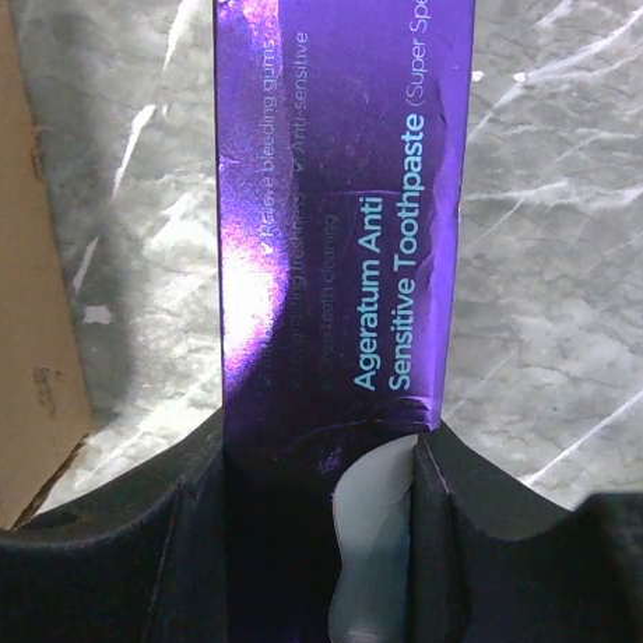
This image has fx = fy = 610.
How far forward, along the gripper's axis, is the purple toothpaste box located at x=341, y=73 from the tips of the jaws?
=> 0.010m forward.
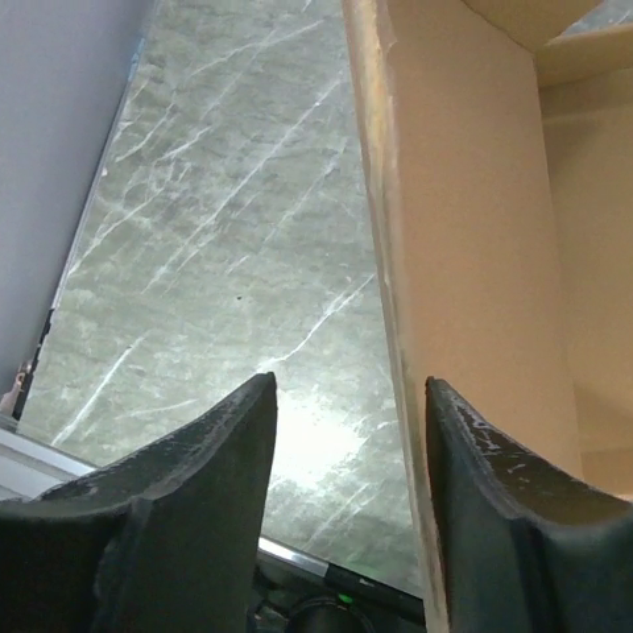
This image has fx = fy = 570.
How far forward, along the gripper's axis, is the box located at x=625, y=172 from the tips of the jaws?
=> 0.231m forward.
